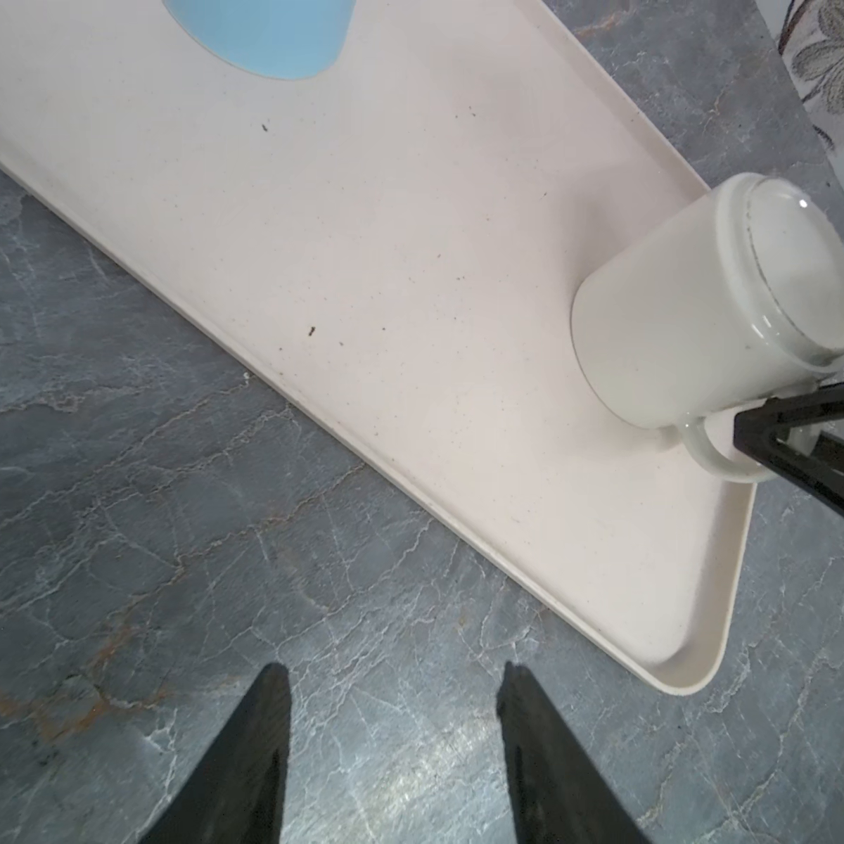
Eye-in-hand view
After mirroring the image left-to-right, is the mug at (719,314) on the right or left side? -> left
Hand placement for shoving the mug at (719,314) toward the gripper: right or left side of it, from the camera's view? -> right
